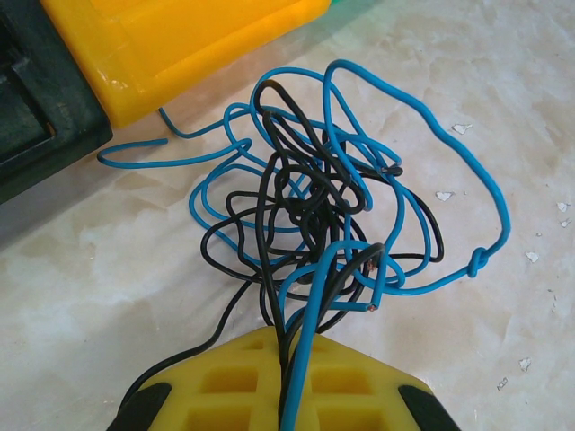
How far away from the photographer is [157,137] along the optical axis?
14.2 cm

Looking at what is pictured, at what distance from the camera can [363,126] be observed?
0.178m

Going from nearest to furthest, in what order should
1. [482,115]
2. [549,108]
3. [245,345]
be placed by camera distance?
[245,345], [482,115], [549,108]

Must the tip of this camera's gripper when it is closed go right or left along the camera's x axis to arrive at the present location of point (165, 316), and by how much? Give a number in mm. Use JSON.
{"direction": "left", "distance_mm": 39}

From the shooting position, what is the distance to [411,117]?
0.628 ft

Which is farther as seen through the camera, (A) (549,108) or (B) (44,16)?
(A) (549,108)

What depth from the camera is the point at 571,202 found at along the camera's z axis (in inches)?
7.91

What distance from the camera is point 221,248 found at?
131 millimetres

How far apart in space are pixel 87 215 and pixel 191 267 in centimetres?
4.0

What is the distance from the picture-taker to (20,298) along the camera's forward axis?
0.348ft

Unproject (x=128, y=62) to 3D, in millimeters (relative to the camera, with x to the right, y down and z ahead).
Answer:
(-45, -46, 102)

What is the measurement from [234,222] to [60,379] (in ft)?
0.237

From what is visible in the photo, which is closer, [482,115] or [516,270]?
[516,270]

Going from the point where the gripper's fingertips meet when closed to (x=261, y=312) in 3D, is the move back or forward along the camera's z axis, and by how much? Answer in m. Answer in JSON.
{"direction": "forward", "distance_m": 0.031}

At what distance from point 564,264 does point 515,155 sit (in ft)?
0.215

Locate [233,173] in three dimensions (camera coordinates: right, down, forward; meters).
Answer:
(-0.020, -0.018, 0.145)

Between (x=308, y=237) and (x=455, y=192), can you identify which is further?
(x=455, y=192)

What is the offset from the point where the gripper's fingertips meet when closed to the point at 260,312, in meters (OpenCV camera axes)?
(-0.008, -0.001, 0.032)

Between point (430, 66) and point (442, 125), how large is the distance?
4.6cm

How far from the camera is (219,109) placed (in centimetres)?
15.6

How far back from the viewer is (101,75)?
98mm

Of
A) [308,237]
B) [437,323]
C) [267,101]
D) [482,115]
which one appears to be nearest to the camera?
[308,237]

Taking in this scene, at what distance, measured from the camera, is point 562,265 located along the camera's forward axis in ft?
0.584

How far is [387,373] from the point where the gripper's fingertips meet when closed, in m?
0.033

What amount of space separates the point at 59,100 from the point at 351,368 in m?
0.098

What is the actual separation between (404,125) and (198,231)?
124mm

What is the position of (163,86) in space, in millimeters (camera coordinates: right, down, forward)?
(-38, -42, 113)
